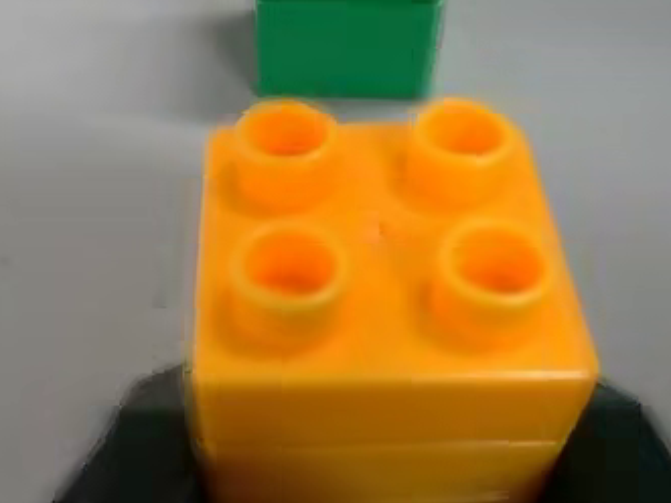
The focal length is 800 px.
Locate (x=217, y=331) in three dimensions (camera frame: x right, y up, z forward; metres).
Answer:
(-0.010, -0.007, 0.068)

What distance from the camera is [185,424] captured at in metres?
0.076

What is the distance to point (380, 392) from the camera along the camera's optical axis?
6.6 centimetres

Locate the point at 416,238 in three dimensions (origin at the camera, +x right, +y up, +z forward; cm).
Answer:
(0.8, 0.1, 7.7)

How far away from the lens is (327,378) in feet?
0.213

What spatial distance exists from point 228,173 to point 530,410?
1.48 inches

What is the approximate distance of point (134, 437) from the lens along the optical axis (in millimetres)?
74

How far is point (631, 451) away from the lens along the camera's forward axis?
0.244 feet

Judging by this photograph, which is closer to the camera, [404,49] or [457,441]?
[457,441]

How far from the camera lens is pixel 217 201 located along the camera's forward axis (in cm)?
8.0

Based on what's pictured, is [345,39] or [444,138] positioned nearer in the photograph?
[444,138]

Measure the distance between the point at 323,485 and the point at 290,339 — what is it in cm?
1.7

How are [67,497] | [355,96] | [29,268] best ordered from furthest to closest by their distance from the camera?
[355,96] → [29,268] → [67,497]

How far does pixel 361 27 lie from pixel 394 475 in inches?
3.57

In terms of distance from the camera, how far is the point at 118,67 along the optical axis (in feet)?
0.499

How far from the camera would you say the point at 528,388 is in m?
0.067

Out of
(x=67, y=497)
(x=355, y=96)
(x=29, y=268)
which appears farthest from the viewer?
(x=355, y=96)

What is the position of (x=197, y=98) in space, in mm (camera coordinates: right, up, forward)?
(-25, 27, 146)

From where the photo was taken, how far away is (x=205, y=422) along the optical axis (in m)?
0.067

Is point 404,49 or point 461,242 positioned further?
point 404,49
